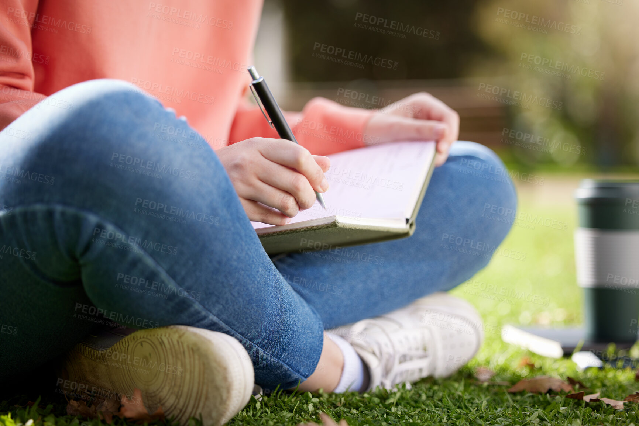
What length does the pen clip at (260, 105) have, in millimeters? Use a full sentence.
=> In real life, the pen clip at (260, 105) is about 44 mm long.
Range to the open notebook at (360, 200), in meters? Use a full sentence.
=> Looking through the camera, the open notebook at (360, 200) is about 0.709 m away.
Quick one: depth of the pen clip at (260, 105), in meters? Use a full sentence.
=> In camera coordinates, the pen clip at (260, 105) has a depth of 0.686 m.
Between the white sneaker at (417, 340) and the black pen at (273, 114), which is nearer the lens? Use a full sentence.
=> Measured from the camera, the closer of the black pen at (273, 114) and the white sneaker at (417, 340) is the black pen.
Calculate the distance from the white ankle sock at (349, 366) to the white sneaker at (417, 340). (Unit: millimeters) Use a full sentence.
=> The actual distance between the white ankle sock at (349, 366) and the white sneaker at (417, 340) is close to 95 mm.
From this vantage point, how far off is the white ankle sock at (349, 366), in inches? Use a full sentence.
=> Along the camera's viewing axis, the white ankle sock at (349, 366) is 28.4 in out.
